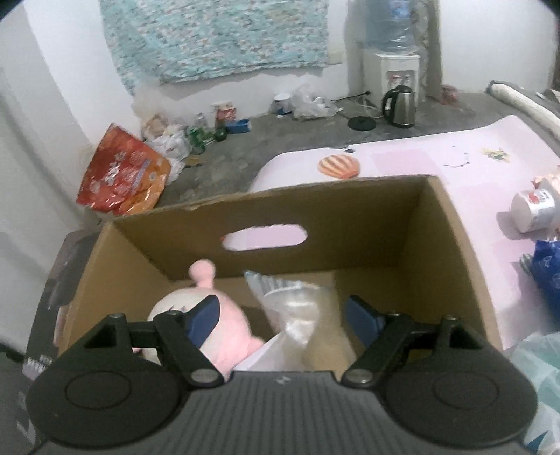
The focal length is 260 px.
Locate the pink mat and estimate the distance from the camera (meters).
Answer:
(438, 165), 0.339 meters

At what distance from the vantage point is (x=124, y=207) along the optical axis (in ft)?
3.50

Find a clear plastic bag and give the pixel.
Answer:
(298, 315)

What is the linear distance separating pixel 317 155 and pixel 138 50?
1498 millimetres

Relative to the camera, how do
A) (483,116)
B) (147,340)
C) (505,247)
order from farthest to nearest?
(483,116)
(505,247)
(147,340)

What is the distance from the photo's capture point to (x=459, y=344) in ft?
0.24

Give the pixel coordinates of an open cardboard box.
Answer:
(350, 224)

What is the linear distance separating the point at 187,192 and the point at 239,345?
113.9 centimetres

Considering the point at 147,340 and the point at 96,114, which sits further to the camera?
the point at 96,114

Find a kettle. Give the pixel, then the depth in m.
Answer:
(401, 105), 1.113 m

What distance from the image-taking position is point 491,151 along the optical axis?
1.094 ft

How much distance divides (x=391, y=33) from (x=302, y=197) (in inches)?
55.59

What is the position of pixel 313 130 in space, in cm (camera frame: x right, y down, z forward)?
(15.7, -57.4, 131.0)

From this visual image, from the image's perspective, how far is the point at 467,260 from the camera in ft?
0.41

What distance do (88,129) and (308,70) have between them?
51.30 inches

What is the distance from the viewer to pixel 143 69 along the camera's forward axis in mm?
1179

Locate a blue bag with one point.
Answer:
(550, 277)

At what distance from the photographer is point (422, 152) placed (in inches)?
14.19

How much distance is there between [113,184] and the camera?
1011 mm

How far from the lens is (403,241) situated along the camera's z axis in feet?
0.73

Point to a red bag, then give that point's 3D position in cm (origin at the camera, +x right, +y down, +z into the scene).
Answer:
[123,172], at (-75.4, -30.6, 103.0)

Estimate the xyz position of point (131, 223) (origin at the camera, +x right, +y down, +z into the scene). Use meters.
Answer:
(-0.147, -0.013, 0.221)

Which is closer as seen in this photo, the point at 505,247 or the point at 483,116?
the point at 505,247
